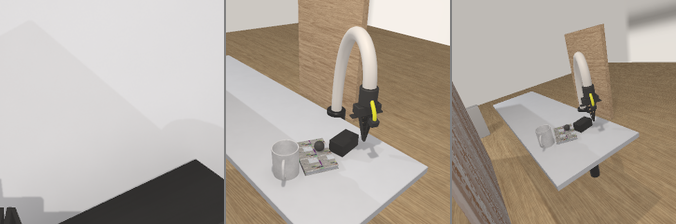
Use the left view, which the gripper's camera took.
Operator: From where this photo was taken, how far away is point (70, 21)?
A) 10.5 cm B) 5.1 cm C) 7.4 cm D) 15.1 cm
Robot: D)
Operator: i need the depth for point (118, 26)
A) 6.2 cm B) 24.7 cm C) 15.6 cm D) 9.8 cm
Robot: C)
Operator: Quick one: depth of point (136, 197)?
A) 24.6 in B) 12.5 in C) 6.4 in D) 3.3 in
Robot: C)
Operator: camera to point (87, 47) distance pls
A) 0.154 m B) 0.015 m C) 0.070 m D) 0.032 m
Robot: A)
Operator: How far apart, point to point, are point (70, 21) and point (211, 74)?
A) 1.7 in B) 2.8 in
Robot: B)
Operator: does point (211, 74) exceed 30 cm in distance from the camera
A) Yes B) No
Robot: B)
